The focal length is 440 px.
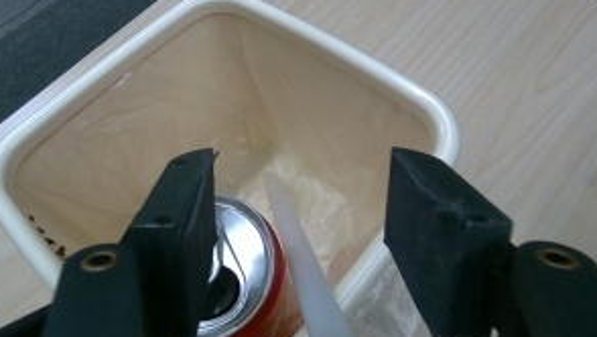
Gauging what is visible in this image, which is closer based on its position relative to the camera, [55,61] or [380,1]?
[380,1]

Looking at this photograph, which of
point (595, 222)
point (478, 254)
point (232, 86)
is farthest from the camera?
point (595, 222)

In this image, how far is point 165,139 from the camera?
0.860 ft

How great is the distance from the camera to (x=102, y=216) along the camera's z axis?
0.806ft

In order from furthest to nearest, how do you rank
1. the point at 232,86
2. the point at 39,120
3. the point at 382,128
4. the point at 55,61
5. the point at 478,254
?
the point at 55,61, the point at 232,86, the point at 382,128, the point at 39,120, the point at 478,254

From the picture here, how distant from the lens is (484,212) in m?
0.077

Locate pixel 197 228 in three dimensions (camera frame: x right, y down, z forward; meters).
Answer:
(-0.019, 0.011, 0.081)

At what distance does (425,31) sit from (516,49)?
3.01 inches

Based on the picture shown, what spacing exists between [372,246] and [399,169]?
6.6 centimetres

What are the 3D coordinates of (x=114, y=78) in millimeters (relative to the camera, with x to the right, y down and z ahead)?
(-90, -44, 209)

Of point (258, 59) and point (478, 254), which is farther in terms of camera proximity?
point (258, 59)

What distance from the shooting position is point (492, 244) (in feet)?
0.244

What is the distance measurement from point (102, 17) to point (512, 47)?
1.295 meters

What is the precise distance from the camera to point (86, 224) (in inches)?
9.26

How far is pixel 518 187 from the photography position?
326mm

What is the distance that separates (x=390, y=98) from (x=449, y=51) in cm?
21.9

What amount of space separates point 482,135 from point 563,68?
0.097 m

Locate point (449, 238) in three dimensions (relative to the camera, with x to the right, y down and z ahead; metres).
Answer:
(0.026, 0.012, 0.078)

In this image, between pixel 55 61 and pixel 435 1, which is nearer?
pixel 435 1

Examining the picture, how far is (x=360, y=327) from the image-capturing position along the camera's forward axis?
0.194 m

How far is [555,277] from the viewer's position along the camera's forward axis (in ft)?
0.215

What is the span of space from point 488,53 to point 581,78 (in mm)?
73

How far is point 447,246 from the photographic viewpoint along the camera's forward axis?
0.078 metres
